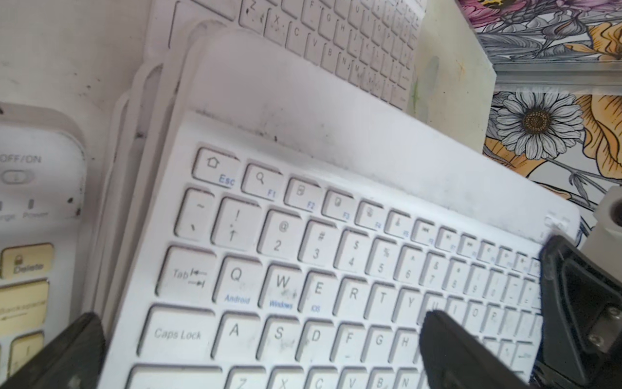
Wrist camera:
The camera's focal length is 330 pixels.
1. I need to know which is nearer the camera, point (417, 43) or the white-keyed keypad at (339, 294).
The white-keyed keypad at (339, 294), by the look of it.
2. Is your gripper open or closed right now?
My gripper looks open, with its dark fingertips spread apart.
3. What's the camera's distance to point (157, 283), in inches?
Close to 3.8 inches.
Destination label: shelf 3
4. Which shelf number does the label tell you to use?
The label says shelf 3.
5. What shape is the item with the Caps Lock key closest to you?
It is a long, flat rectangle with rounded corners.
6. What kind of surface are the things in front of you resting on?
They are on a pale, slightly marked flat surface.
